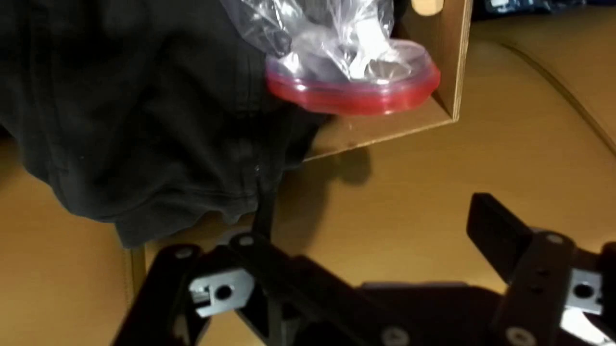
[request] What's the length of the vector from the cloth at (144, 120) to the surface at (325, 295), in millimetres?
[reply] 274 millimetres
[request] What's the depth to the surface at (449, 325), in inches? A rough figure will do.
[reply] 3 inches
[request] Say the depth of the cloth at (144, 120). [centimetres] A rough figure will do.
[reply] 30 centimetres
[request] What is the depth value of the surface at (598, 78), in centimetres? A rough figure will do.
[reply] 46 centimetres
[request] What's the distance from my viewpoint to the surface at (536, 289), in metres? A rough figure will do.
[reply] 0.09 metres
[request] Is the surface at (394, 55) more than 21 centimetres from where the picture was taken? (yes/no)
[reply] yes
